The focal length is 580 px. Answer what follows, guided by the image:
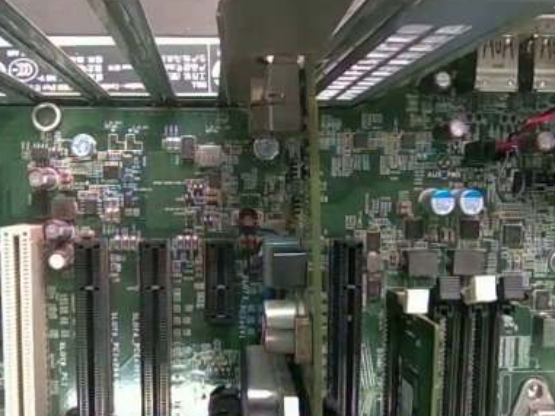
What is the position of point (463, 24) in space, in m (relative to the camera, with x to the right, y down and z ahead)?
(0.029, -0.029, 0.094)

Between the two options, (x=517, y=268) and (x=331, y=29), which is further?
(x=517, y=268)

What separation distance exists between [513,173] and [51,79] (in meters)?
0.146

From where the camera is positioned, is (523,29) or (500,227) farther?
(500,227)

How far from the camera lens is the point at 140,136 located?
0.596 feet

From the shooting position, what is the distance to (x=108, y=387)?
181 mm

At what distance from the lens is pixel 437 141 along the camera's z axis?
0.633ft

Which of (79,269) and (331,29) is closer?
(331,29)

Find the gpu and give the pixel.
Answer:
(311, 314)

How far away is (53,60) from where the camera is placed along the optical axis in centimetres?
12.4

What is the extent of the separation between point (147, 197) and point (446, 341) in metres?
0.109

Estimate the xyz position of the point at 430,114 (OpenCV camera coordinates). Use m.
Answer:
(0.050, -0.031, 0.192)

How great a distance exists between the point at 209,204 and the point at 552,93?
11.5 centimetres

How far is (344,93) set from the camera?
0.532ft

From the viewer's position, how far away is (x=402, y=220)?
19.2cm

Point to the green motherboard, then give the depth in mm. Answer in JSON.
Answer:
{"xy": [139, 168], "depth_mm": 182}

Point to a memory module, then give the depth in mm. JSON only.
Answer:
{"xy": [414, 358], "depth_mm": 176}

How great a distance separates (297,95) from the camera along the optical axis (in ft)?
0.409

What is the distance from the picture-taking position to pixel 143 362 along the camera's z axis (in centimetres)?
18.3

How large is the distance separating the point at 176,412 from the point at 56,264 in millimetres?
63
